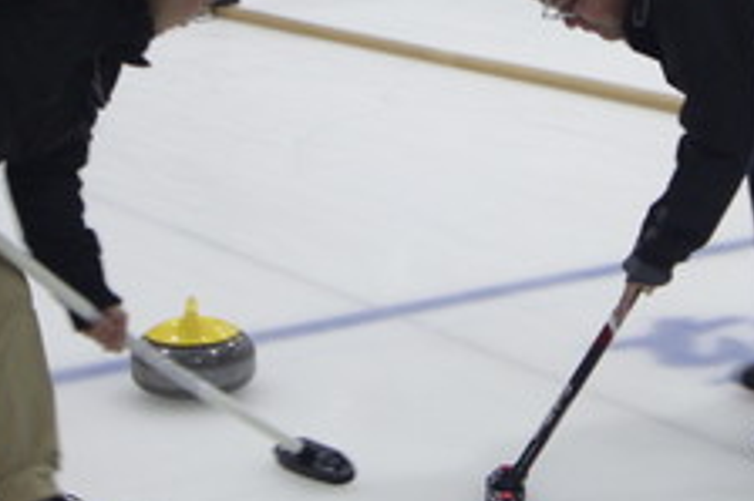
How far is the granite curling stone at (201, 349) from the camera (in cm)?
412.5
